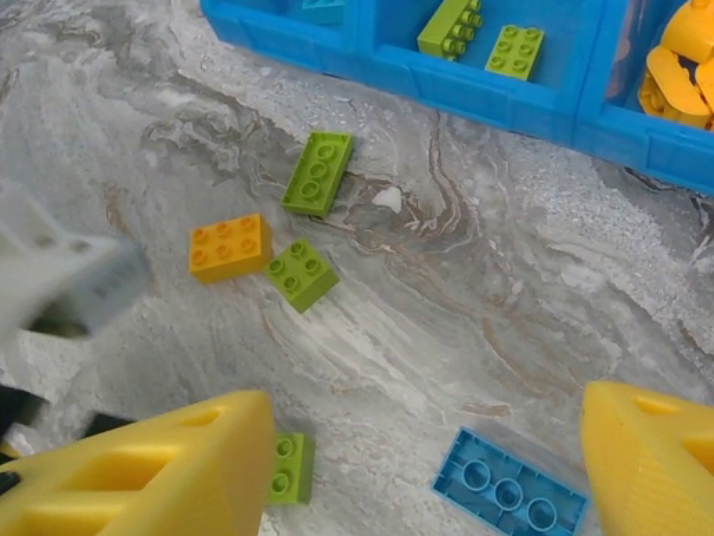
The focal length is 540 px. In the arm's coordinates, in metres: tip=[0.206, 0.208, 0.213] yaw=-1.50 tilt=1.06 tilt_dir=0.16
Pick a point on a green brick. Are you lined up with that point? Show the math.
Green brick: at (314, 182)
Going straight down, the gripper lands at: (497, 516)
Gap right in the image ≈ -0.103 m
Gap up in the image ≈ 0.200 m
Image right, in the arm's axes = (cos(yaw), sin(yaw)) = (cos(-1.50), sin(-1.50)) = (0.071, -0.997)
Image up, in the arm's axes = (-sin(yaw), cos(yaw)) = (0.997, 0.071)
Move = gap right · image right + gap up · image up = -0.103 · (0.071, -0.997) + 0.200 · (0.997, 0.071) = (0.192, 0.117) m
Goal = tip + move = (0.206, 0.208) + (0.192, 0.117) = (0.398, 0.325) m
Length of the move = √(0.192² + 0.117²) = 0.225 m
Lined up (within 0.02 m)? 0.225 ≥ 0.02, so no
